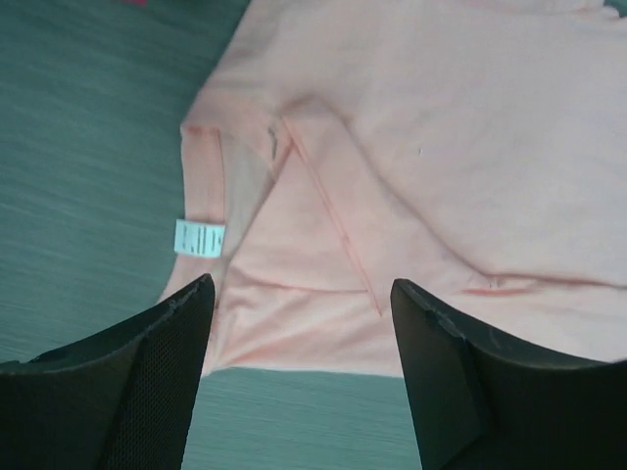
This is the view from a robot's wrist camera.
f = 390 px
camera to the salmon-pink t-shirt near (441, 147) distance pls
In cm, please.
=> Measured from the camera, the salmon-pink t-shirt near (441, 147) is 29.3 centimeters away.
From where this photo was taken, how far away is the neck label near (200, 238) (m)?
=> Measured from the camera, the neck label near (200, 238) is 0.283 meters away.
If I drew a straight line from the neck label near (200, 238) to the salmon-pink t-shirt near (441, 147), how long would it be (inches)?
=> The vector from the neck label near (200, 238) to the salmon-pink t-shirt near (441, 147) has a length of 7.6 inches.
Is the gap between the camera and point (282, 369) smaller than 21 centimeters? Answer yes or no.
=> No.
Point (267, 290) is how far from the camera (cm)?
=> Along the camera's viewing axis, point (267, 290) is 30.8 centimeters out.
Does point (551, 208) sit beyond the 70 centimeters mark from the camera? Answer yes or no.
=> No.
